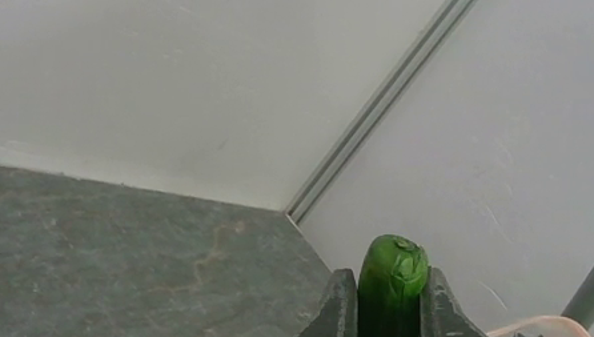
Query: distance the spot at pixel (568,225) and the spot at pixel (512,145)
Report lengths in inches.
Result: 5.6
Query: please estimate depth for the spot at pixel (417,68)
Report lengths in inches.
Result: 36.3
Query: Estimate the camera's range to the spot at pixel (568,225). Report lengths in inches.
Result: 28.4
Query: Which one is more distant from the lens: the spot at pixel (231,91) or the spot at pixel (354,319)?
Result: spot at pixel (231,91)
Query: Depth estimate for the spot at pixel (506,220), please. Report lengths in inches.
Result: 30.7
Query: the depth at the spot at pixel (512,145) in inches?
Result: 31.3
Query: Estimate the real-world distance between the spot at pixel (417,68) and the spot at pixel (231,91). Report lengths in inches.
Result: 12.2
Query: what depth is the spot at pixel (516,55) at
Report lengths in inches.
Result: 32.2
